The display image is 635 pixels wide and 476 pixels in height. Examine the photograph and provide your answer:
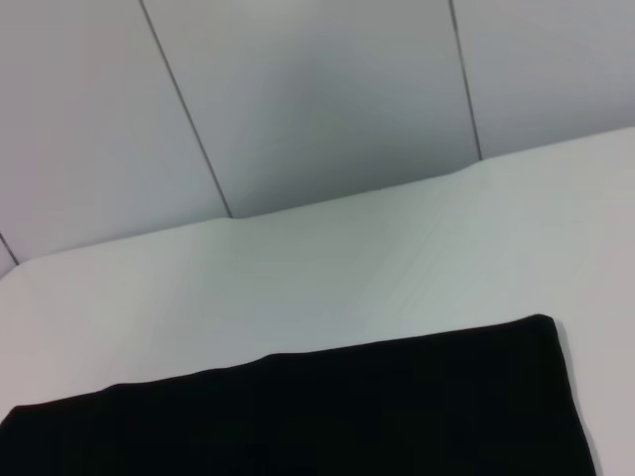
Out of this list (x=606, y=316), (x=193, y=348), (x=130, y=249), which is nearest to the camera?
(x=606, y=316)

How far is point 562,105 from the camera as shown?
0.755 m

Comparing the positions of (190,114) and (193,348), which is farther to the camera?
(190,114)

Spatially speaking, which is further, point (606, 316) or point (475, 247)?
point (475, 247)

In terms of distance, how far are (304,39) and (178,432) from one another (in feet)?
1.616

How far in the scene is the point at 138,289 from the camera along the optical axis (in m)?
0.803

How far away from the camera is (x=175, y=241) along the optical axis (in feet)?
3.002

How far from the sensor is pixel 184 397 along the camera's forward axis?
547 mm

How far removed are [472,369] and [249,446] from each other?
0.593ft

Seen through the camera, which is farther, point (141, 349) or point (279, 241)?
point (279, 241)

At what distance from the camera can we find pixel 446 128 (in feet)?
2.595

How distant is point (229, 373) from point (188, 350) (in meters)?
0.084

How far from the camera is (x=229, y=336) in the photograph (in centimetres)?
62.0

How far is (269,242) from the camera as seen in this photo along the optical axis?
2.643ft

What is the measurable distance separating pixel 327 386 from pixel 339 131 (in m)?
0.415

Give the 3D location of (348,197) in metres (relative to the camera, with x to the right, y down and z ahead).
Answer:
(0.036, -0.059, 0.856)

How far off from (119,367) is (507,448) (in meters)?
0.414

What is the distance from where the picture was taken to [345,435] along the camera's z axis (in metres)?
0.440

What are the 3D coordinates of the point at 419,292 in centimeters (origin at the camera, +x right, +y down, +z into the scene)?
(9.3, 5.1, 58.4)

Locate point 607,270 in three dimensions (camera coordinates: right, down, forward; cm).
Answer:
(24.6, 2.7, 52.6)

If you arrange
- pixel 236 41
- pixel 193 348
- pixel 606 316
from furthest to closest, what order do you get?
pixel 236 41
pixel 193 348
pixel 606 316

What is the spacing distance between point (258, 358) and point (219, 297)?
15.9cm

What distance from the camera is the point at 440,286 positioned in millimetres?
584
